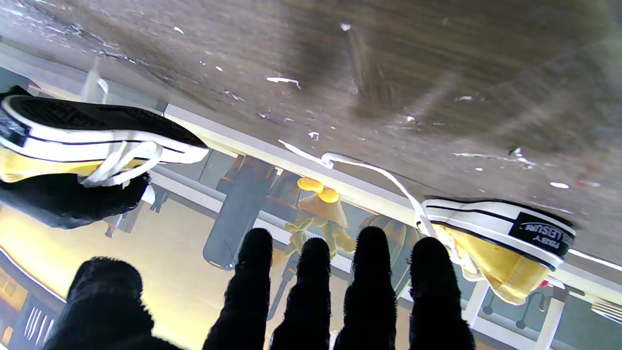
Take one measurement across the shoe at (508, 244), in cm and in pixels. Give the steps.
Physical size ~ 12.9 cm
Endpoints: (428, 199), (553, 270)
Size in the image = sqrt((553 - 428)**2 + (270 - 199)**2) = 144 px
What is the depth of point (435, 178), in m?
0.230
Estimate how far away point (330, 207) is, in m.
0.492
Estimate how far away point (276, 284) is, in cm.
49.8
